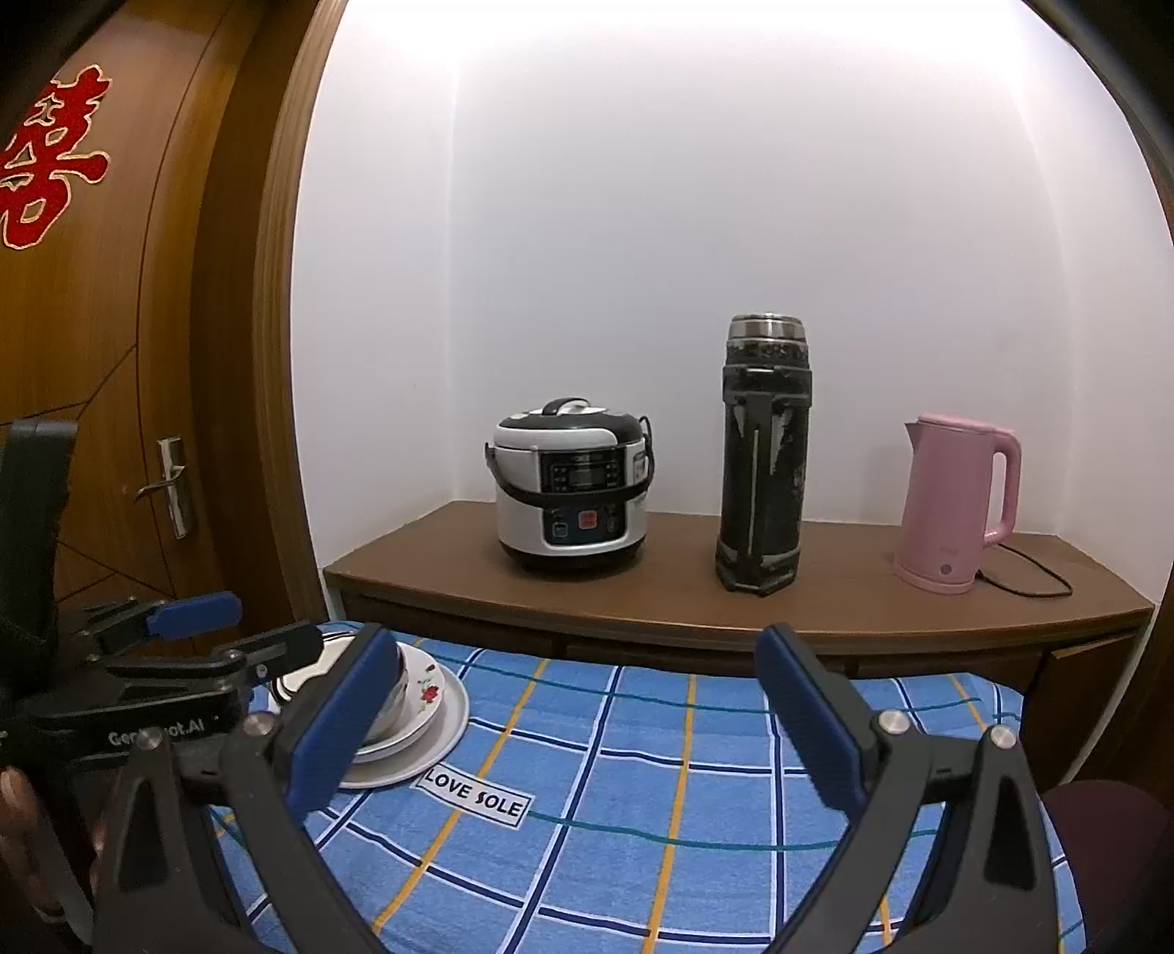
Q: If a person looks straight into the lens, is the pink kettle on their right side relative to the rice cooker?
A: No.
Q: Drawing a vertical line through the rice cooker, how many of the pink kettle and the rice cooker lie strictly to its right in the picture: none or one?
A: One.
